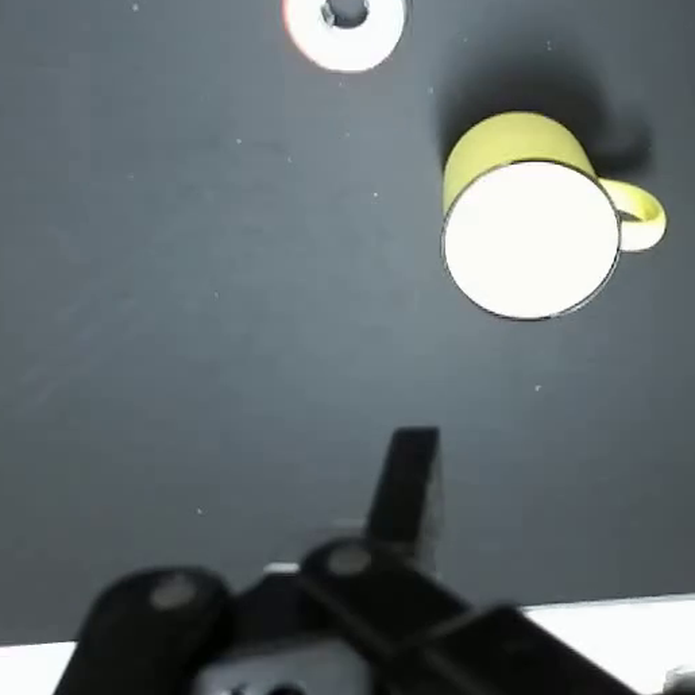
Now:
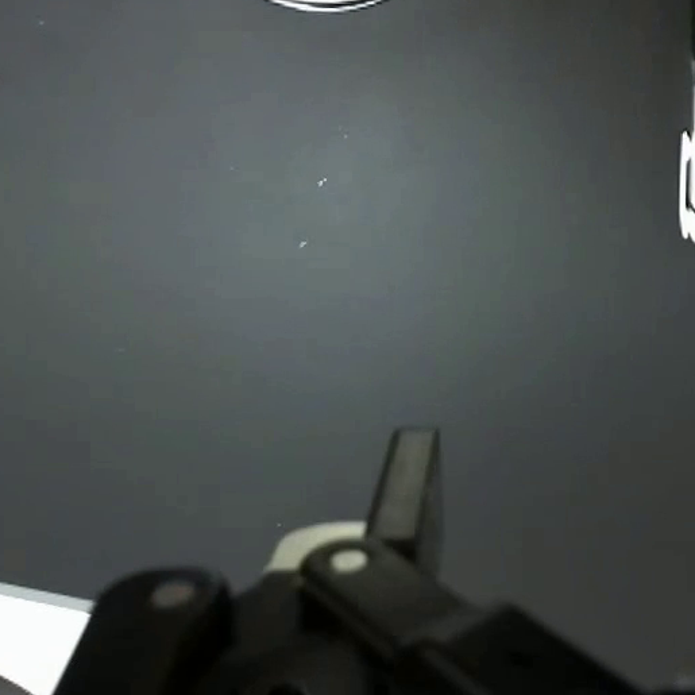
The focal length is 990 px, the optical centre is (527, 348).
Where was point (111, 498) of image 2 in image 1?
[456, 556]
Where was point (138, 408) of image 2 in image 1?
[461, 504]
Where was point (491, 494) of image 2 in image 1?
[684, 490]
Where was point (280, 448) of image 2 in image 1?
[549, 501]
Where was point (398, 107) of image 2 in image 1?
hidden
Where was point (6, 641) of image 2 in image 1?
hidden
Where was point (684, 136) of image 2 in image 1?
out of view
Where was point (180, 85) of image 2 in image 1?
[450, 332]
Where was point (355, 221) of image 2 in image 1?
[565, 370]
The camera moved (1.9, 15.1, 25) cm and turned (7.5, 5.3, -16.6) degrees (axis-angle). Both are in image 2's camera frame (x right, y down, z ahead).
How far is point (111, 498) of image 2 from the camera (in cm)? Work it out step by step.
Same point in image 1: (456, 556)
Lens distortion: small
Corrected for the turn = (456, 556) rotated by (-7.5, -5.3, 16.6) degrees = (281, 654)
Disparity in x = 281 − 111 = 170 px
Pixels from centre = 281 − 527 = -246 px
Depth = (focal length × move right − pixels from centre × move ahead) / disparity = (990 × 1.9 − (-246) × 25) / 170 = (1881 − (-6150)) / 170 = 8031 / 170 = 47.2 cm
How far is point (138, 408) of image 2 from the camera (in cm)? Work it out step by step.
Same point in image 1: (461, 504)
Lens distortion: small
Corrected for the turn = (461, 504) rotated by (-7.5, -5.3, 16.6) degrees = (303, 601)
Disparity in y = 601 − 408 = 193 px
Pixels from centre = 601 − 348 = 253 px
Depth = (focal length × move down − pixels from centre × move ahead) / disparity = (990 × 15.1 − 253 × 25) / 193 = (14949 − 6325) / 193 = 8624 / 193 = 44.7 cm
